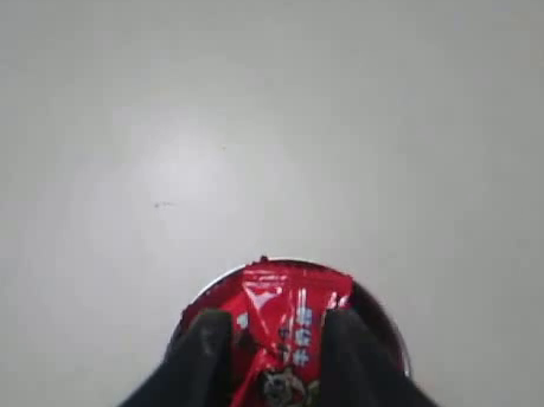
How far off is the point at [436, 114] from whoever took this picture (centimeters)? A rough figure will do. roughly 28 centimeters
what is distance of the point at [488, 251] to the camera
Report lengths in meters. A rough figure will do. roughly 0.24 meters
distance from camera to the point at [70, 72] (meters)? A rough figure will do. roughly 0.34 meters
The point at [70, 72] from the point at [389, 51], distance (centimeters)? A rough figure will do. roughly 18 centimeters
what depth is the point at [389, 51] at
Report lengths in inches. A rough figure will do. roughly 12 inches
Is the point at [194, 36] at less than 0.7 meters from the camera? yes
